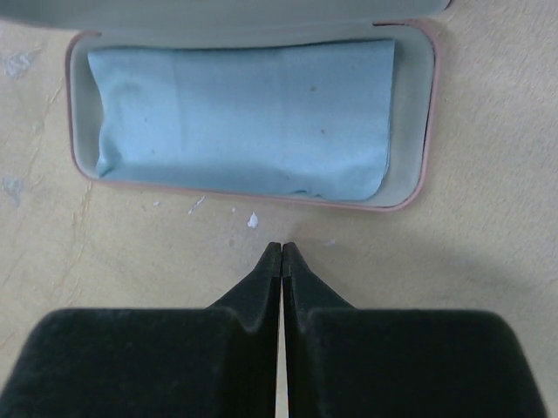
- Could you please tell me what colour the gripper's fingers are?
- Black
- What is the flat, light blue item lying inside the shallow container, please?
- It looks like a piece of cloth.
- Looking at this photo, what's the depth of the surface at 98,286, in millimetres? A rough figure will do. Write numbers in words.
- One hundred ninety-six millimetres.
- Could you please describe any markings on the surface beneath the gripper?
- The beige surface has a few small, pale whitish spots and faint streaks.
